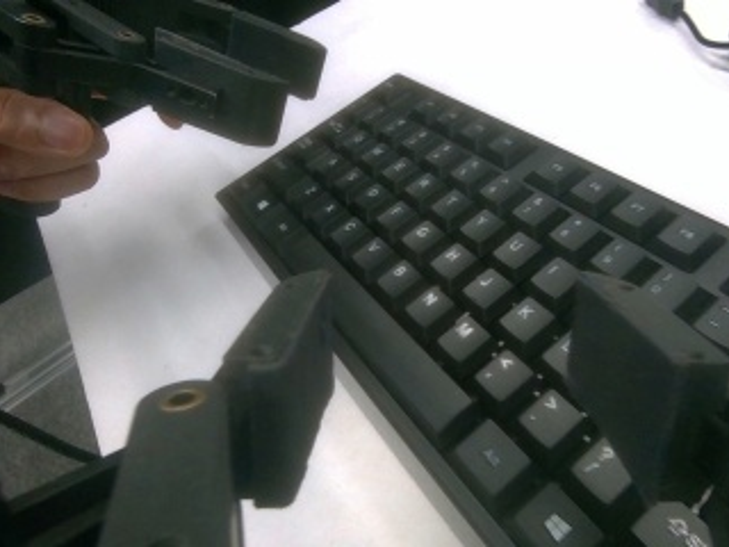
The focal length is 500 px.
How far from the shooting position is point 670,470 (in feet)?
0.223

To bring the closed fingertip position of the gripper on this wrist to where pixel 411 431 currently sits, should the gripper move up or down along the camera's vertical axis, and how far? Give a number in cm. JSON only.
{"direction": "down", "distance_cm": 4.3}

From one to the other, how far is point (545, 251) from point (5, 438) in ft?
4.289

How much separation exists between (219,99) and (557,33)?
0.242 meters

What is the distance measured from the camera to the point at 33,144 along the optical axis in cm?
20.2

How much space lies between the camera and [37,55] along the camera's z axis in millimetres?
147

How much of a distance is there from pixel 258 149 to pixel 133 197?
0.279 ft

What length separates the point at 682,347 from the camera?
67 mm

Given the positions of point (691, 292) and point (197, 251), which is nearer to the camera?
point (691, 292)

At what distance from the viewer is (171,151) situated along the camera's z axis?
0.349 m

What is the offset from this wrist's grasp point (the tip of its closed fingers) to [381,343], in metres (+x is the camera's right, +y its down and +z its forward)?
(-0.012, 0.018, 0.063)

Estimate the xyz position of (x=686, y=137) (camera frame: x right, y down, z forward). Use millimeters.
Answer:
(148, -62, 215)

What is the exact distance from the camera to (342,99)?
329 mm

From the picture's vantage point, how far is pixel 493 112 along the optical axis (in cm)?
27.1

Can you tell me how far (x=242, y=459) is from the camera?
7.0cm

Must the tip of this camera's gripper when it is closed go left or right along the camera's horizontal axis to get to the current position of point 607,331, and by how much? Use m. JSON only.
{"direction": "right", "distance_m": 0.023}

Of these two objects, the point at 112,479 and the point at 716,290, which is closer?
the point at 112,479

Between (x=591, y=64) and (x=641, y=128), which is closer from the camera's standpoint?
(x=641, y=128)

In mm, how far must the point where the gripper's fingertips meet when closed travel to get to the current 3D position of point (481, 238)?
81

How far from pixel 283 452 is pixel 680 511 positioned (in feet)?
0.331

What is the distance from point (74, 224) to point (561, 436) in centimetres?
31.3

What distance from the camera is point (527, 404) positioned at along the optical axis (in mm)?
144

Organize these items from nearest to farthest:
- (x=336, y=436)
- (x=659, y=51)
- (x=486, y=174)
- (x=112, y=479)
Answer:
1. (x=112, y=479)
2. (x=336, y=436)
3. (x=486, y=174)
4. (x=659, y=51)

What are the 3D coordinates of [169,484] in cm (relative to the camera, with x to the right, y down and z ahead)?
(-2.0, 2.2, 5.3)

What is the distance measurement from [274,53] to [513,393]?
0.169m

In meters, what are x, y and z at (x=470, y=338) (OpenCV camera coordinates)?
(0.035, 0.021, 0.160)

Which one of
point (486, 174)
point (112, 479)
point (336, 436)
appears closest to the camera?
point (112, 479)
